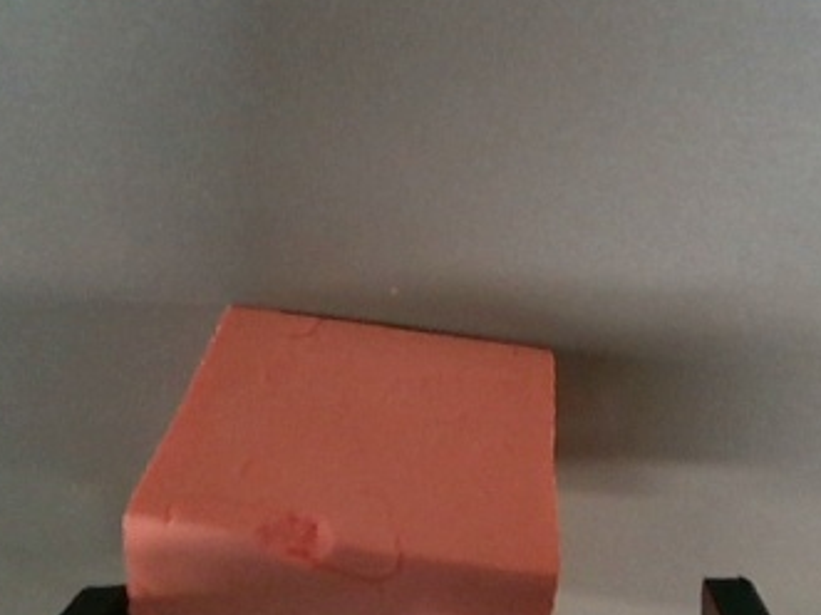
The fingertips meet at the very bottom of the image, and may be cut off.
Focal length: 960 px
Depth aside, aligning with the orange block @ (348, 576) needs a move of 0.9 centimetres left and 1.7 centimetres up.
The orange block @ (348, 576) has a depth from the camera of 13.4 centimetres.
